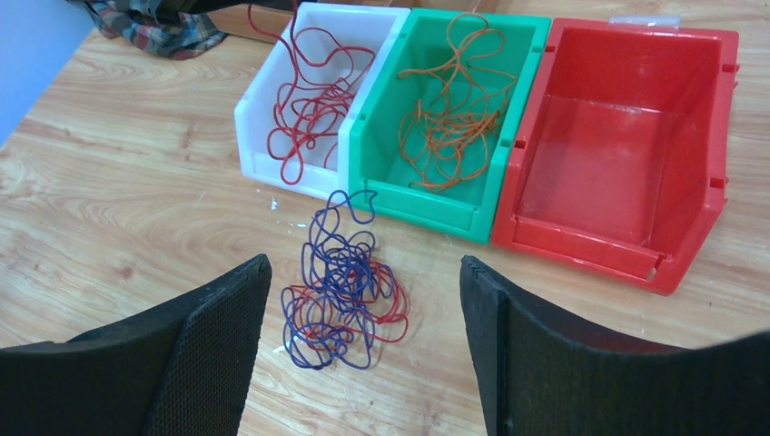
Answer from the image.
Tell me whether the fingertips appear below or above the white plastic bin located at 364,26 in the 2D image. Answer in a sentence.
In the 2D image, the fingertips are below the white plastic bin located at 364,26.
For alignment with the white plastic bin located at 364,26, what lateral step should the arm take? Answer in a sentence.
I need to move sideways to line up with the white plastic bin located at 364,26, and the move is 1.2 centimetres left.
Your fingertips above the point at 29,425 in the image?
Yes.
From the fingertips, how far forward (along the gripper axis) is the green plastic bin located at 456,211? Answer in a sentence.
Only counting the approach direction, the green plastic bin located at 456,211 is forward of the fingertip plane by 11.3 centimetres.
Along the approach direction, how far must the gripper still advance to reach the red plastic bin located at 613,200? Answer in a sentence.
Only counting the approach direction, the red plastic bin located at 613,200 is forward of the fingertip plane by 13.0 centimetres.
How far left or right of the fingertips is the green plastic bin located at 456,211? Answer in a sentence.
The arm's lateral step to align the jaws with the green plastic bin located at 456,211 is 6.2 centimetres right.
